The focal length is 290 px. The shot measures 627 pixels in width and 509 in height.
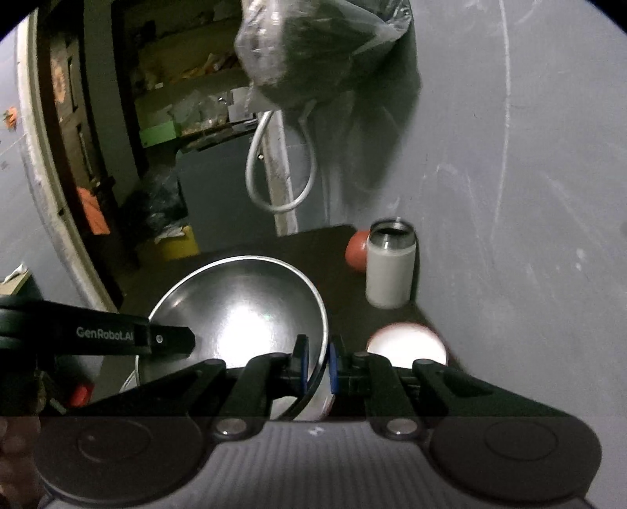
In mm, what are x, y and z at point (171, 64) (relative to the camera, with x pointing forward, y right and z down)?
(1333, -959, -1351)

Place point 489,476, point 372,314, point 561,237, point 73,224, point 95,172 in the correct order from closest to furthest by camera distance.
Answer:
point 489,476, point 561,237, point 372,314, point 73,224, point 95,172

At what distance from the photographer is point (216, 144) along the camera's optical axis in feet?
3.270

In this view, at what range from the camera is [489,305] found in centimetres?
23.5

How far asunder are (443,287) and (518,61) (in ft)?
0.821

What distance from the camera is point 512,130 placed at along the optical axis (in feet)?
0.513

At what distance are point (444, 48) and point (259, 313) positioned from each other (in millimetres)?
274

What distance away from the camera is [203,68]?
1403 millimetres

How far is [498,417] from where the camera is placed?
52 millimetres

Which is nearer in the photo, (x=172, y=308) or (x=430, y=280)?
(x=172, y=308)

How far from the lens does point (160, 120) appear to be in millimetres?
1527

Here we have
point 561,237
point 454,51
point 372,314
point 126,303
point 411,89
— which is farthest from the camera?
point 126,303

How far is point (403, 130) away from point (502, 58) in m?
0.181

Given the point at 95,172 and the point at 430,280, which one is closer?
the point at 430,280

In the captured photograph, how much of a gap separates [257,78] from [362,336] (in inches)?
14.81

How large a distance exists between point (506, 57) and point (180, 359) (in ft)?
0.993

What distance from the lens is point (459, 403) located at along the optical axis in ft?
0.202

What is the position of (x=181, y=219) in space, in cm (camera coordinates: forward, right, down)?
(159.5, -83.7, -33.0)

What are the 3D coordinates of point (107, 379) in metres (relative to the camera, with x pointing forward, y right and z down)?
(0.315, -0.303, 0.151)

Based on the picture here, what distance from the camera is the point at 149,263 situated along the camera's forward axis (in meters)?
1.637

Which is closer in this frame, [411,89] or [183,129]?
[411,89]

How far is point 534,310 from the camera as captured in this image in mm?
178

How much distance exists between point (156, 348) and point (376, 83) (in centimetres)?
39.6
